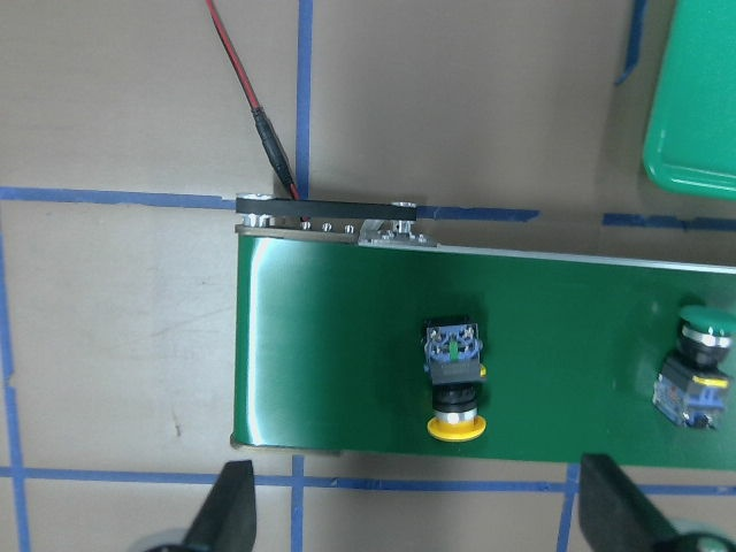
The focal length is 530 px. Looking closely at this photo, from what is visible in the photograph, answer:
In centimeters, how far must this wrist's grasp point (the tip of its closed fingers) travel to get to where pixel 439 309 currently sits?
20.8

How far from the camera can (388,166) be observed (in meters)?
0.412

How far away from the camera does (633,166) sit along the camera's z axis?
41.7 cm

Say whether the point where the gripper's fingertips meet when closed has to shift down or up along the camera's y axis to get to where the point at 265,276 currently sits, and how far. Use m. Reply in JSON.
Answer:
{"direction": "up", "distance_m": 0.058}

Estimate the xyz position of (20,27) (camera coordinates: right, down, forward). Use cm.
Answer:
(-25.5, -18.2, 38.5)

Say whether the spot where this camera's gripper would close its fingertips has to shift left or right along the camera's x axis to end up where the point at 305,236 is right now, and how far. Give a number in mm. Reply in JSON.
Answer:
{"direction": "left", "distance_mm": 55}

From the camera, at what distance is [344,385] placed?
0.370 m

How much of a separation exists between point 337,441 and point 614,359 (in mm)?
203

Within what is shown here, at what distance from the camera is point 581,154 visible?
0.414 metres

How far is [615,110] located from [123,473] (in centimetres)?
50.0

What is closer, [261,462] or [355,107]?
[355,107]

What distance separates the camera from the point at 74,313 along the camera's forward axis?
0.429 meters

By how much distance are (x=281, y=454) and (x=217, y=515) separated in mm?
359

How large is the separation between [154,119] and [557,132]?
306 millimetres

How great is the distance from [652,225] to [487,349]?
181 mm

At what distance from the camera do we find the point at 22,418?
0.446m

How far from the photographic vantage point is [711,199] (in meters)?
0.423

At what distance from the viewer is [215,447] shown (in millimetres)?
456

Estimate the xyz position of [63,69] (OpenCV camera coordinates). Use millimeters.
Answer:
(-226, -154, 392)

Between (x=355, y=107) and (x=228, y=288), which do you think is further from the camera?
(x=228, y=288)

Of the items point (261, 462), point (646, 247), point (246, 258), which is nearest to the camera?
point (246, 258)

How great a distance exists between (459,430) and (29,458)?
0.367m

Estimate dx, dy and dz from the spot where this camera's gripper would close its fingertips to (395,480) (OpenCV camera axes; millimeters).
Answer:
(9, 119, 305)

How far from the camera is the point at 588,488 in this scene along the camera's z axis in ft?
0.455

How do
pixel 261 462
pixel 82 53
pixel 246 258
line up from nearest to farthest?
pixel 246 258 < pixel 82 53 < pixel 261 462

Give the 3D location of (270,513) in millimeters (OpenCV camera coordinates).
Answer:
(-88, 207, 469)

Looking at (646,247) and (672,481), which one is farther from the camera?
(672,481)
